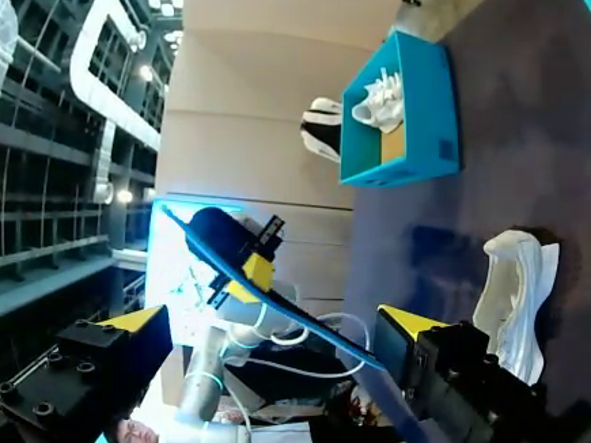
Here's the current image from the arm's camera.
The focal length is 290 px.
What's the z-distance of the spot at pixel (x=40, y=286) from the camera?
331.6 cm
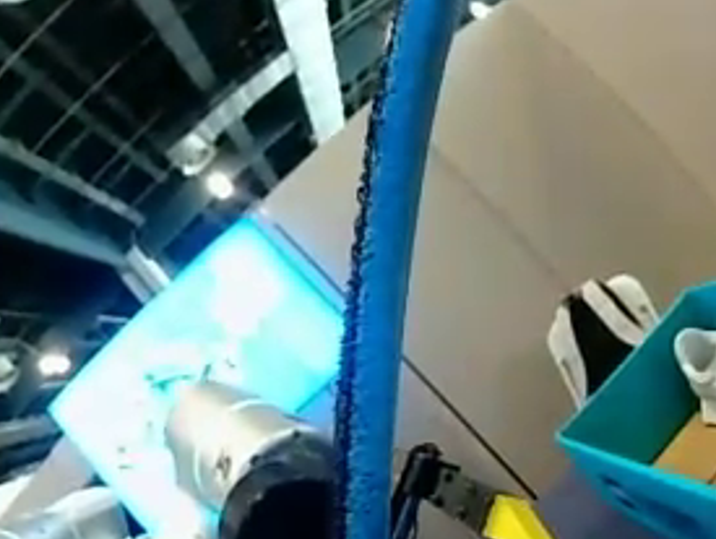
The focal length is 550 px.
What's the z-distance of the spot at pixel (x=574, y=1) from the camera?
199.8 cm
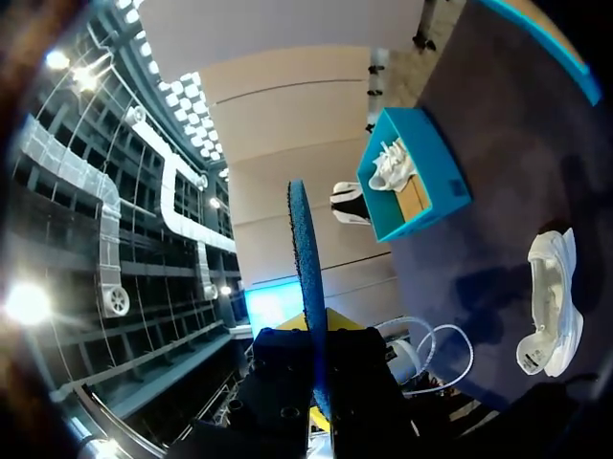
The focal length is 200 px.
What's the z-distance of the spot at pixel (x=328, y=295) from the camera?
199.9 cm
